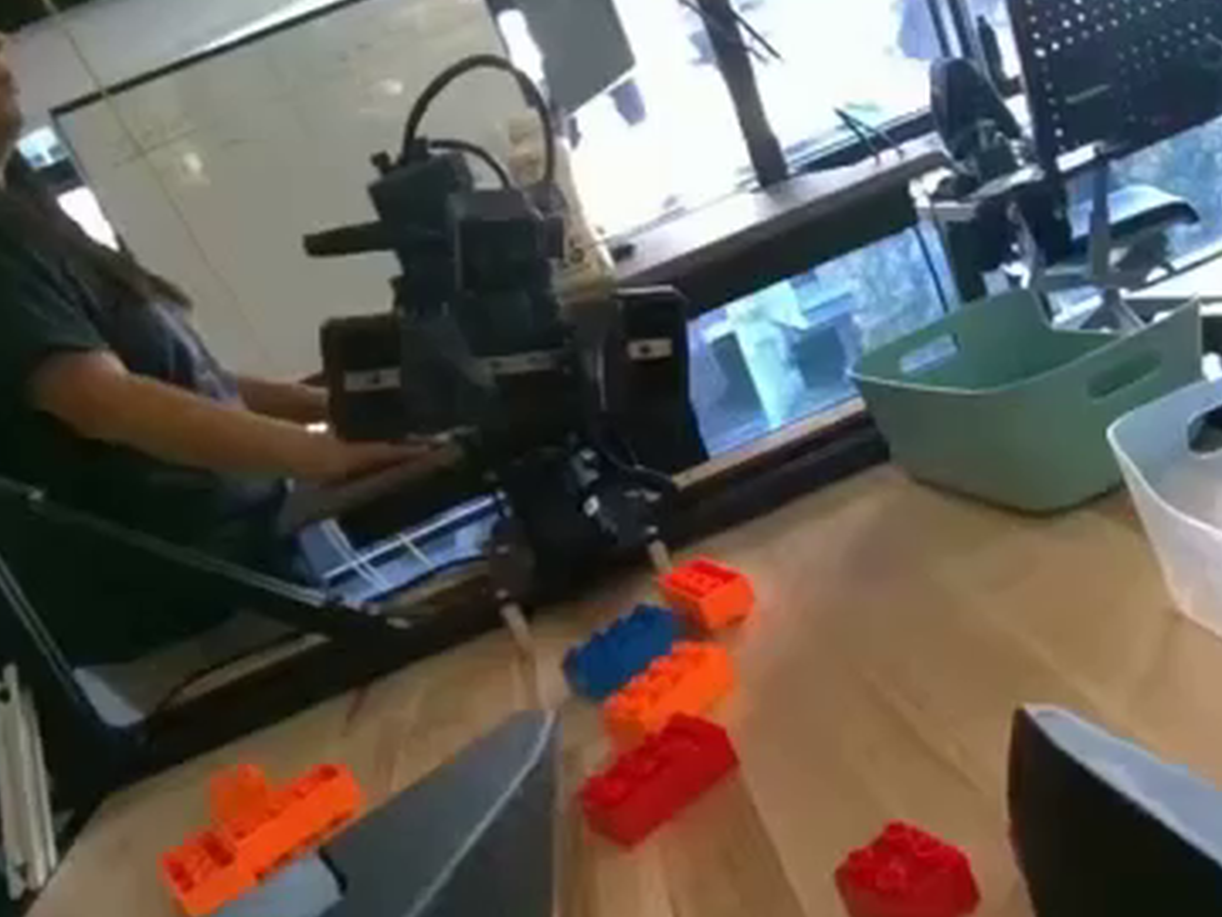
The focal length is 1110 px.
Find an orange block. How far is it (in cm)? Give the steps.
Position in the image: (683, 684)
Opposite edges: (604, 722), (729, 660)
Size in the image = sqrt((729 - 604)^2 + (722 - 660)^2) = 140 px
Physical size ≈ 6.8 cm
Depth = focal length * physical size / size in the image = 1110 * 6.8 / 140 = 53.9 cm
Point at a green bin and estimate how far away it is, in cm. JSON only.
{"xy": [969, 405], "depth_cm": 57.6}
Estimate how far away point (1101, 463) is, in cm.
56.5
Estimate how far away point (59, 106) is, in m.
2.928
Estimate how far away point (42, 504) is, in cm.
70.6
